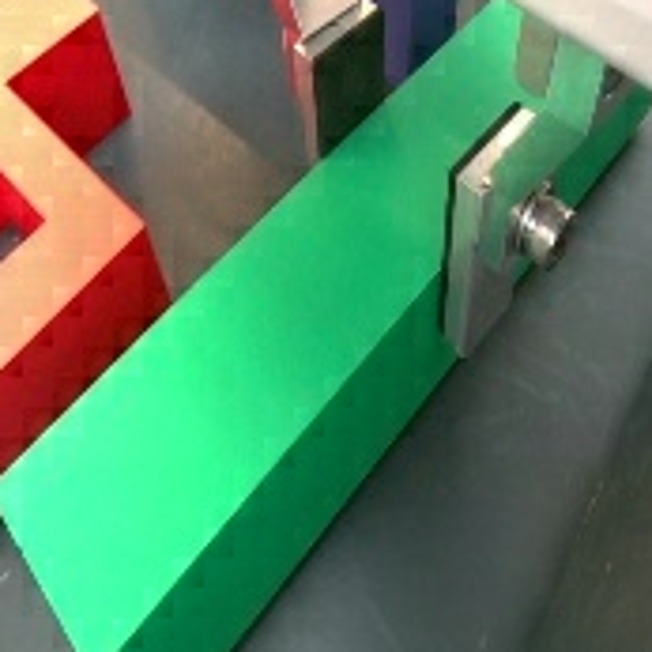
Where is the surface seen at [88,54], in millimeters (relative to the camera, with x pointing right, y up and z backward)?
(-73, 63, -192)

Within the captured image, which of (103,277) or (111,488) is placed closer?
(111,488)

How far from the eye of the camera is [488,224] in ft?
0.384

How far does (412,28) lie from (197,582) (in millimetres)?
146

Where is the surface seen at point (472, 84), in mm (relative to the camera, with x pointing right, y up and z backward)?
(41, 50, -163)

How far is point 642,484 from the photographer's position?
126 millimetres

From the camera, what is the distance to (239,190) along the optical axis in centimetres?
19.5

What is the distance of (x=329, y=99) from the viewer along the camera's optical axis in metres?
0.150

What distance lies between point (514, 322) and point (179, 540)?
0.343ft

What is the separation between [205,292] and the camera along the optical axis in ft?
0.445

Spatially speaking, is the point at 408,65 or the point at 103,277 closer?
the point at 103,277

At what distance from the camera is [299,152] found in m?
0.200

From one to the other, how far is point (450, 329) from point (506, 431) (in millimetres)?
29

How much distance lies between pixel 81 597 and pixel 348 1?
113 millimetres

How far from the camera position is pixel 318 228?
0.469 ft

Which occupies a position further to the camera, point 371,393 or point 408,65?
point 408,65

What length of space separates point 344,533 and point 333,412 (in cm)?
3.1

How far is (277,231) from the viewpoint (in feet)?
0.470

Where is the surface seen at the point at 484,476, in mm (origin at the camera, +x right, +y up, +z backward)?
(41, -29, -147)

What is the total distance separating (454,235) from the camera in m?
0.127

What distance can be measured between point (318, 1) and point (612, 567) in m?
0.116

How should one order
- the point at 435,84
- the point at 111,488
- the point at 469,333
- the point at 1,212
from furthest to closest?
the point at 1,212, the point at 435,84, the point at 469,333, the point at 111,488

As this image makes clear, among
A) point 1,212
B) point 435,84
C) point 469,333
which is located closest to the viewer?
point 469,333
